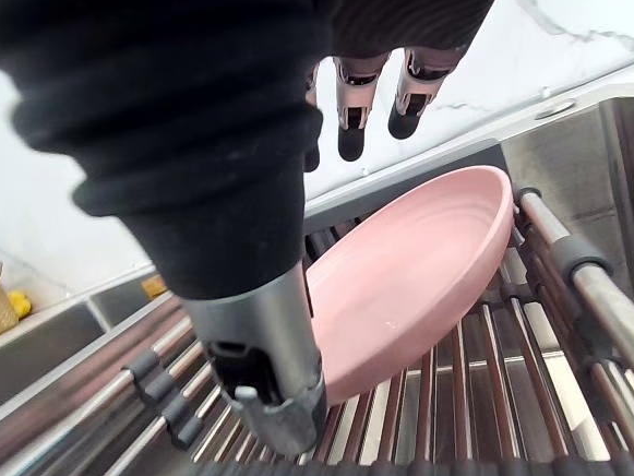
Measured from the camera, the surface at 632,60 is 34 centimetres away.
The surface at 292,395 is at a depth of 7 centimetres.
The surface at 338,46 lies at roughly 7 centimetres from the camera.
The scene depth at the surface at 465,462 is 9 centimetres.
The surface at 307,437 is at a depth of 7 centimetres.
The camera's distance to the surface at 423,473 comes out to 10 centimetres.
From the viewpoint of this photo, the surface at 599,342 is 8 centimetres away.
